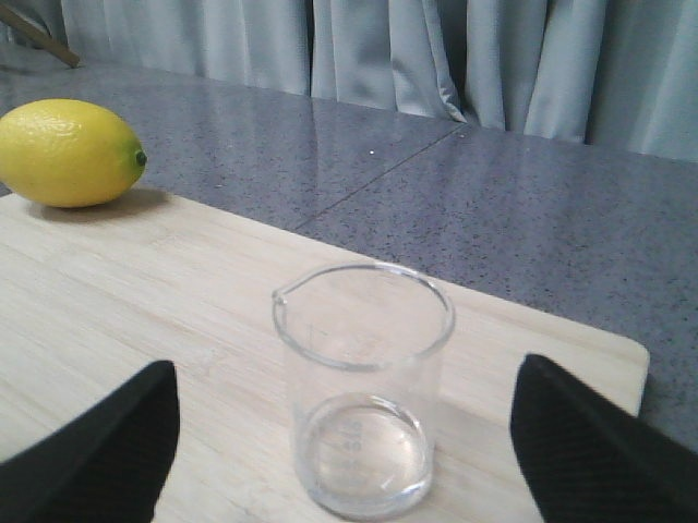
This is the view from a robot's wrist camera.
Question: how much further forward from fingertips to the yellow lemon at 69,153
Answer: Estimated 19.7 cm.

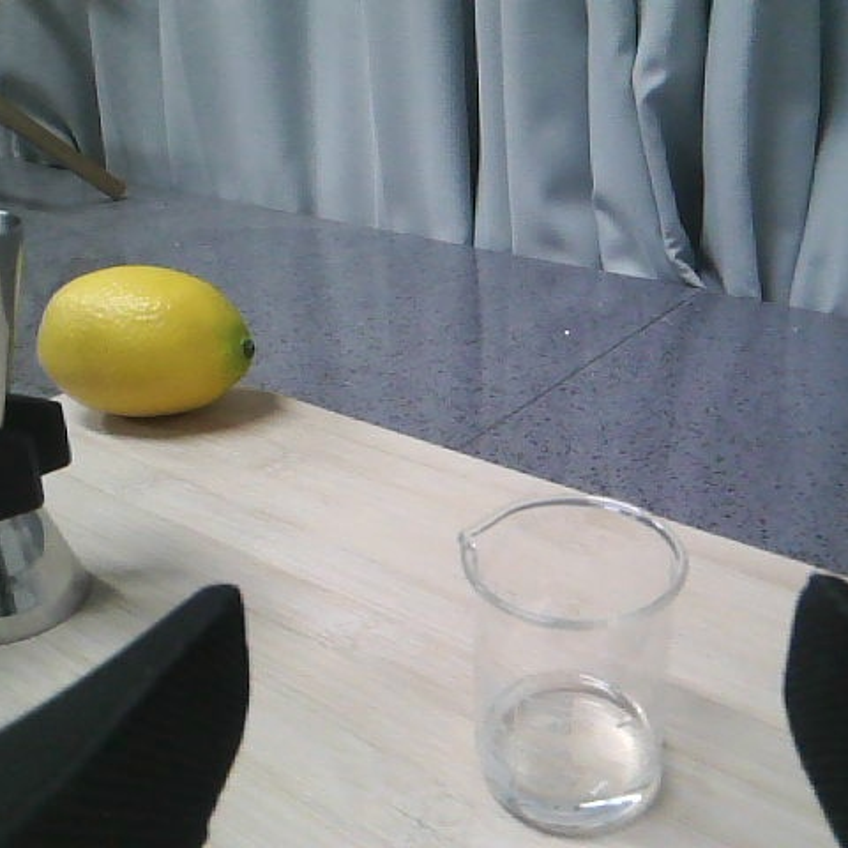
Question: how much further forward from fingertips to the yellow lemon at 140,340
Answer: Estimated 23.2 cm.

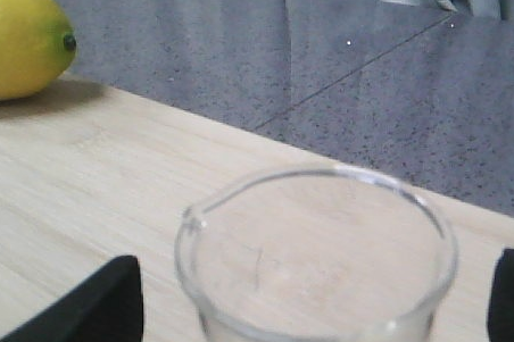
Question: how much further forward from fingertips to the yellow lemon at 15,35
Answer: Estimated 16.2 cm.

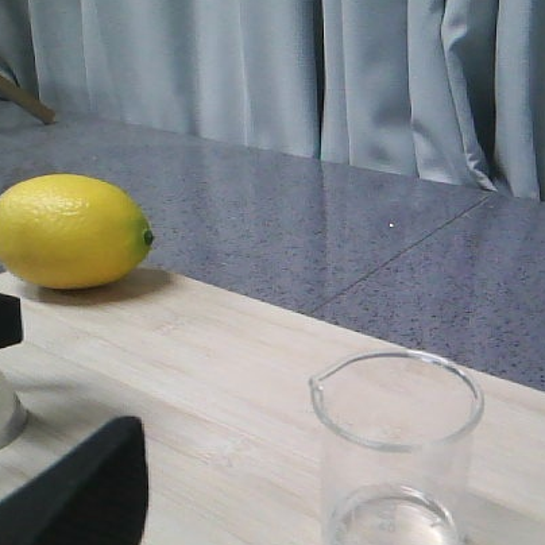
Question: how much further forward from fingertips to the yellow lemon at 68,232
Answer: Estimated 23.1 cm.

